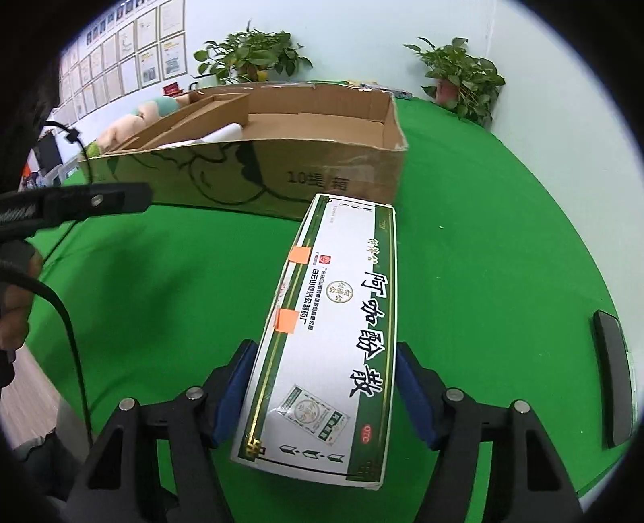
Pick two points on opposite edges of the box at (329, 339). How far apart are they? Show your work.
Real size ≈ 6.0 cm
Edges: (265, 327), (395, 352)
Size in the image = √((395 - 265)² + (352 - 327)²) = 132 px
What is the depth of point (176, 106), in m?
0.28
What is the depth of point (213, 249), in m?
0.19
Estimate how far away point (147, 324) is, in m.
0.14
